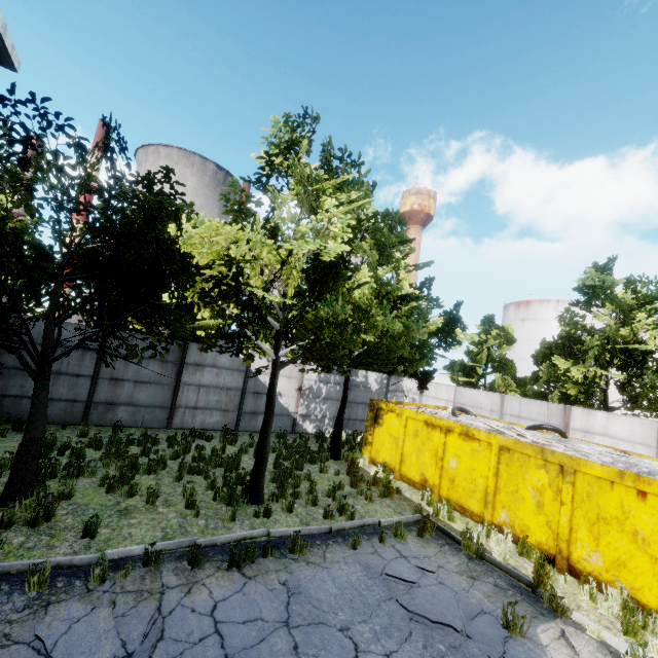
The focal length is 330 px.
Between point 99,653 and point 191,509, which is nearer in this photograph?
point 99,653

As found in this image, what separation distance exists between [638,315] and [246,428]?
61.3 ft

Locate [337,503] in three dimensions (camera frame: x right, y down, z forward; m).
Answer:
(0.23, 4.58, 8.65)

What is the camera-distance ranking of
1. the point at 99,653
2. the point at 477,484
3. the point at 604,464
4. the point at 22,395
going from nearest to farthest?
the point at 99,653 → the point at 604,464 → the point at 477,484 → the point at 22,395

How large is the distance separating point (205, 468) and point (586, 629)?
8.95 meters

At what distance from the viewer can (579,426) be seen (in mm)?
13844

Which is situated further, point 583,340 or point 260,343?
point 583,340

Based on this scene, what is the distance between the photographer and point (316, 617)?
5008mm

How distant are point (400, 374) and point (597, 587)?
1463cm

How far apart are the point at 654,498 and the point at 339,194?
9252 millimetres

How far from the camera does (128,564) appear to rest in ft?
17.0

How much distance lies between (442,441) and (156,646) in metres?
8.88

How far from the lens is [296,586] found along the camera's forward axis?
557 cm

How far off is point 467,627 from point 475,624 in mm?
208

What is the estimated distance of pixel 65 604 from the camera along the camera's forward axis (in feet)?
14.4

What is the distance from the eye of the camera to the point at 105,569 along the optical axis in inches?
196

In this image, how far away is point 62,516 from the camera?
6477mm

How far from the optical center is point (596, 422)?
526 inches

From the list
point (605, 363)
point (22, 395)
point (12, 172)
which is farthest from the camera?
point (605, 363)

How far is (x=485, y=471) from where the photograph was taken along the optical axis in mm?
9422

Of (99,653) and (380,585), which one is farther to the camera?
(380,585)

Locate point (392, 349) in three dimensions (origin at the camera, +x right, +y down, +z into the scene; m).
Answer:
(2.62, 0.83, 13.66)

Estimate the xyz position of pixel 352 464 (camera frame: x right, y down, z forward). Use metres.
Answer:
(0.82, 4.80, 11.68)
